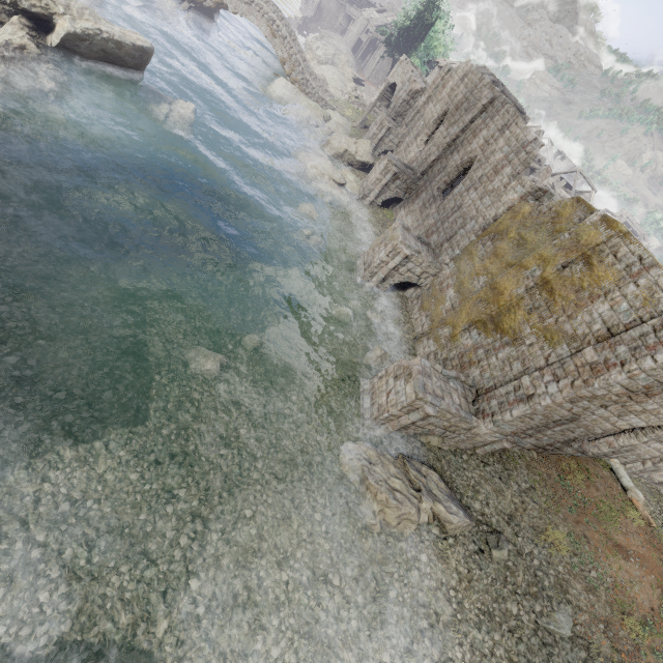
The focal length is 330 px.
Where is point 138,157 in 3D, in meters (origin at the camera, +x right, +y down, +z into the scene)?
(-9.73, -8.73, 16.69)

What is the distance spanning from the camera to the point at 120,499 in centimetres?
825

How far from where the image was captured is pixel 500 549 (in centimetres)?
1141

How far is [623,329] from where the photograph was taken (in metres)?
10.5

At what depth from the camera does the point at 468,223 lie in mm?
18094

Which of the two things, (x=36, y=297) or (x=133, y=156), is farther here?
(x=133, y=156)

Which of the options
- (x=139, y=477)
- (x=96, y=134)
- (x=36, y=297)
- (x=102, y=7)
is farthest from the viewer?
(x=102, y=7)

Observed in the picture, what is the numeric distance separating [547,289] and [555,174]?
180 ft

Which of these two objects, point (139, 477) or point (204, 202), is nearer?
point (139, 477)

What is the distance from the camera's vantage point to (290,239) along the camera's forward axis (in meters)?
19.5

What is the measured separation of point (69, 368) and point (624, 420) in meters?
18.7

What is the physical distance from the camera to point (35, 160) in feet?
42.0

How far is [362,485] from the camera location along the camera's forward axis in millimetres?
11414

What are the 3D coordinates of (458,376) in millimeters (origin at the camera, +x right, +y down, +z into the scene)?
(5186, 1842, 13547)

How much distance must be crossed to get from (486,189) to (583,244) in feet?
25.6

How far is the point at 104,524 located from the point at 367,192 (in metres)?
24.9

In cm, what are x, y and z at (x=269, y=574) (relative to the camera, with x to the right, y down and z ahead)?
(-165, 652, 889)

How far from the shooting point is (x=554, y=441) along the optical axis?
553 inches

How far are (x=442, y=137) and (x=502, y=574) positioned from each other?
84.0 feet

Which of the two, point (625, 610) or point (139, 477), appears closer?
point (139, 477)

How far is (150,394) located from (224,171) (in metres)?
15.5

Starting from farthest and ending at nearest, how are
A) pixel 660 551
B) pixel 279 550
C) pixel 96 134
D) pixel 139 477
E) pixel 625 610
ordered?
pixel 96 134 > pixel 660 551 > pixel 625 610 > pixel 279 550 > pixel 139 477

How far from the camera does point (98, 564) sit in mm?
7363
